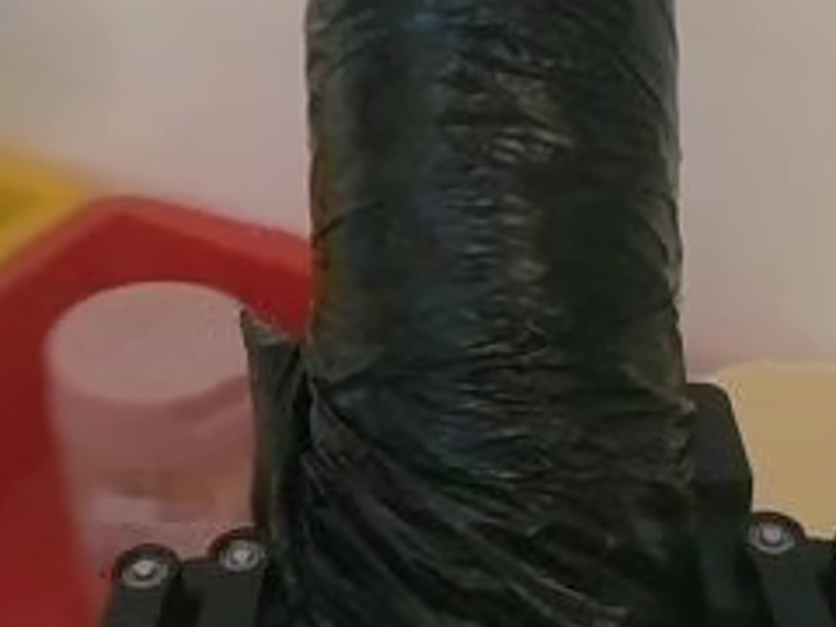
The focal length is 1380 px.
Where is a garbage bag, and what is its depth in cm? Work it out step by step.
Pixel: (482, 478)
Opposite edges: (316, 169), (674, 158)
Size in the image = sqrt((674 - 316)^2 + (169 - 158)^2) = 358 px
Physical size ≈ 3.8 cm
Depth = focal length * physical size / size in the image = 1380 * 3.8 / 358 = 14.6 cm
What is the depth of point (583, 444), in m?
0.137
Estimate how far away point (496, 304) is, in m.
0.137
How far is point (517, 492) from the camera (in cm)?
13.5
